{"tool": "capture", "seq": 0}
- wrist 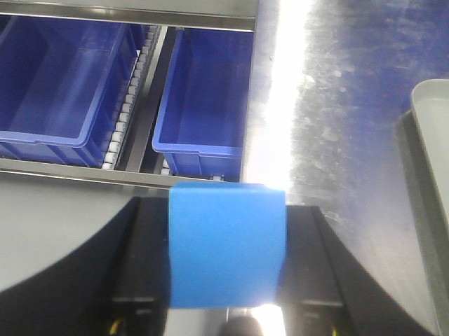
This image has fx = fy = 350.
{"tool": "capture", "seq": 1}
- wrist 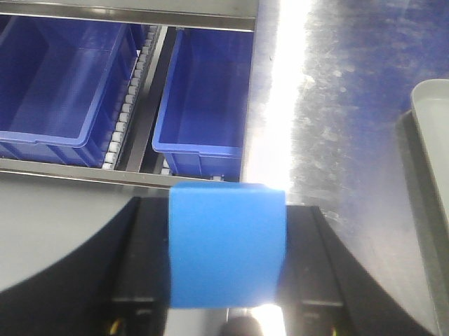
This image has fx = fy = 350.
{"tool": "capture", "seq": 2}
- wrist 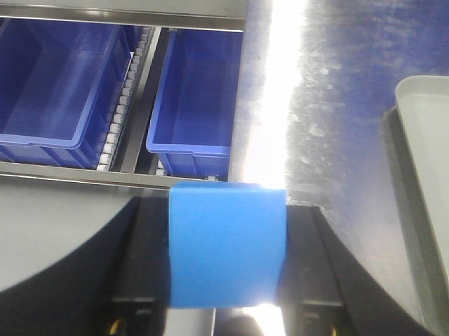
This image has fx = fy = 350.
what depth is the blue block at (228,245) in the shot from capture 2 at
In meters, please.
It's about 0.096 metres away.

